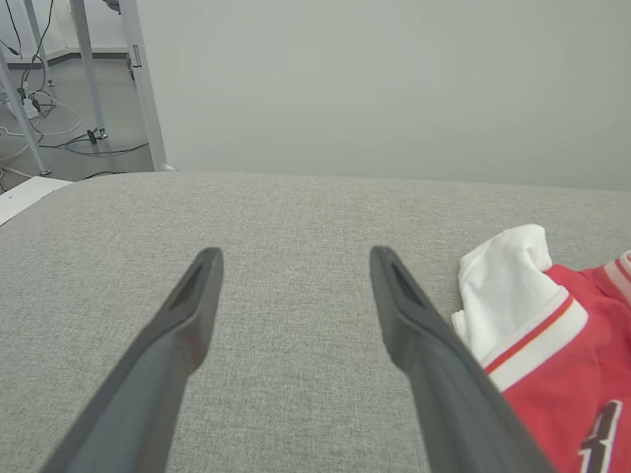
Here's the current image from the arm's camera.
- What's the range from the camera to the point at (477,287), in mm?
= 241
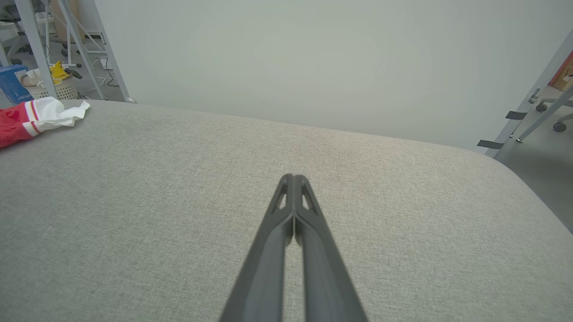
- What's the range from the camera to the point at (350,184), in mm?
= 309
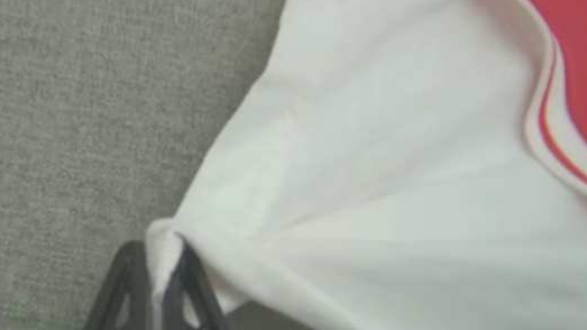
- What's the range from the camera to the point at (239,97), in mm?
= 140
